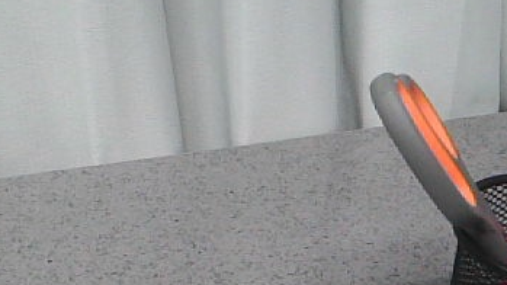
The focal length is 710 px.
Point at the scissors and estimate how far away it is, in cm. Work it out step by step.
Pixel: (419, 131)
Edge pixels: (384, 74), (494, 259)
Size in pixels = √((494 − 384)² + (259 − 74)²) = 215 px
True size ≈ 9.1 cm
Distance from the camera = focal length × true size / size in pixels = 710 × 9.1 / 215 = 30.1 cm
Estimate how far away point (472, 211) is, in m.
0.293
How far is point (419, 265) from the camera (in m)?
0.449
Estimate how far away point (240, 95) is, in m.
0.560
